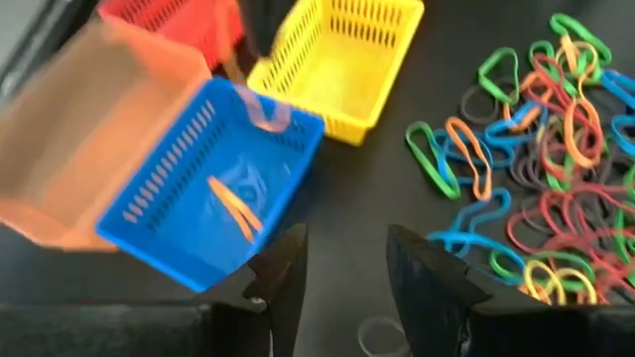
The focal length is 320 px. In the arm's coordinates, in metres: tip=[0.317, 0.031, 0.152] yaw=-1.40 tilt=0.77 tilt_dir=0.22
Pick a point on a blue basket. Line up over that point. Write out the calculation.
Blue basket: pixel (169, 222)
Where the gripper would land: (342, 289)
Error right in the image ≈ -0.150 m
Error up in the image ≈ 0.054 m
Image right, in the arm's axes = (cos(yaw), sin(yaw)) = (cos(-1.40), sin(-1.40)) = (0.170, -0.985)
Image up, in the arm's axes = (-sin(yaw), cos(yaw)) = (0.985, 0.170)
Move = error right × image right + error up × image up = -0.150 × (0.170, -0.985) + 0.054 × (0.985, 0.170) = (0.028, 0.157) m
Goal = tip + move = (0.317, 0.031) + (0.028, 0.157) = (0.345, 0.188) m
Length of the move = √(0.028² + 0.157²) = 0.159 m
Lined up to begin with (within 0.02 m)? 0.159 ≥ 0.02, so no
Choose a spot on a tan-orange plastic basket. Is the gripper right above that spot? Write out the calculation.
Tan-orange plastic basket: pixel (89, 117)
Where the gripper would land: (342, 289)
Error right in the image ≈ -0.247 m
Error up in the image ≈ 0.160 m
Image right, in the arm's axes = (cos(yaw), sin(yaw)) = (cos(-1.40), sin(-1.40)) = (0.170, -0.985)
Image up, in the arm's axes = (-sin(yaw), cos(yaw)) = (0.985, 0.170)
Move = error right × image right + error up × image up = -0.247 × (0.170, -0.985) + 0.160 × (0.985, 0.170) = (0.116, 0.270) m
Goal = tip + move = (0.317, 0.031) + (0.116, 0.270) = (0.433, 0.301) m
Length of the move = √(0.116² + 0.270²) = 0.294 m
Lined up (within 0.02 m)? 0.294 ≥ 0.02, so no
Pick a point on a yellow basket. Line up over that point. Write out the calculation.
Yellow basket: pixel (329, 69)
Where the gripper would land: (342, 289)
Error right in the image ≈ -0.008 m
Error up in the image ≈ 0.221 m
Image right, in the arm's axes = (cos(yaw), sin(yaw)) = (cos(-1.40), sin(-1.40)) = (0.170, -0.985)
Image up, in the arm's axes = (-sin(yaw), cos(yaw)) = (0.985, 0.170)
Move = error right × image right + error up × image up = -0.008 × (0.170, -0.985) + 0.221 × (0.985, 0.170) = (0.216, 0.045) m
Goal = tip + move = (0.317, 0.031) + (0.216, 0.045) = (0.533, 0.076) m
Length of the move = √(0.216² + 0.045²) = 0.221 m
Lined up to begin with (within 0.02 m)? 0.221 ≥ 0.02, so no
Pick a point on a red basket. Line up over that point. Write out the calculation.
Red basket: pixel (201, 33)
Where the gripper would land: (342, 289)
Error right in the image ≈ -0.125 m
Error up in the image ≈ 0.218 m
Image right, in the arm's axes = (cos(yaw), sin(yaw)) = (cos(-1.40), sin(-1.40)) = (0.170, -0.985)
Image up, in the arm's axes = (-sin(yaw), cos(yaw)) = (0.985, 0.170)
Move = error right × image right + error up × image up = -0.125 × (0.170, -0.985) + 0.218 × (0.985, 0.170) = (0.193, 0.160) m
Goal = tip + move = (0.317, 0.031) + (0.193, 0.160) = (0.510, 0.191) m
Length of the move = √(0.193² + 0.160²) = 0.251 m
Lined up to begin with (within 0.02 m)? 0.251 ≥ 0.02, so no
